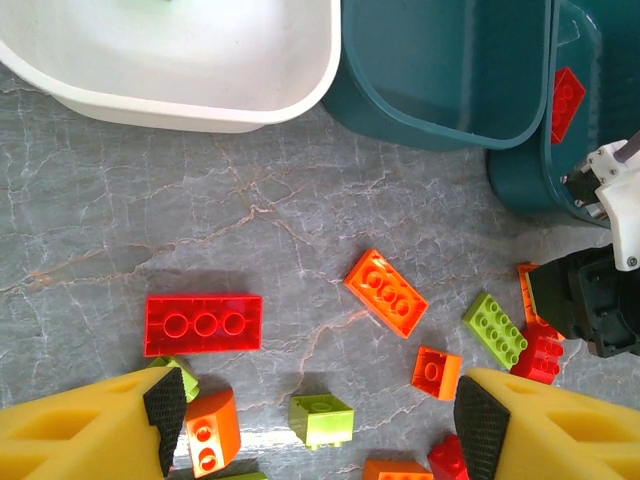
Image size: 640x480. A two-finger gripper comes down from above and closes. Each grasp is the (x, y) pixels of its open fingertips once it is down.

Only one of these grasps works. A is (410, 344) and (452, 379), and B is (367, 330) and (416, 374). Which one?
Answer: A

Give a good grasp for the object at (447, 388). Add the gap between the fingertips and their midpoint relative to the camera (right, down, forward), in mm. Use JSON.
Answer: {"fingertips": [[399, 369], [455, 384]], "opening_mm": 58, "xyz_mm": [87, 104, 300]}

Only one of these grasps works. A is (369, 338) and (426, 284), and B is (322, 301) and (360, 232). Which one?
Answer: A

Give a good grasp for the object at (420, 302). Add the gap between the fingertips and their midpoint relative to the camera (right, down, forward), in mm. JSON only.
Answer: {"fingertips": [[360, 323], [401, 265]], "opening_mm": 54, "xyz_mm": [49, 38, 289]}

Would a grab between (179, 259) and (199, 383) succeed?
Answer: Yes

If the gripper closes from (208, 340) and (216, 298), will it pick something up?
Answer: No

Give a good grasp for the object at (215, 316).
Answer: [[201, 365], [203, 274]]

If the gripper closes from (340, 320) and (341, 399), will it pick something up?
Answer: No

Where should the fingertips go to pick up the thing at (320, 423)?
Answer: [[304, 382], [306, 451]]

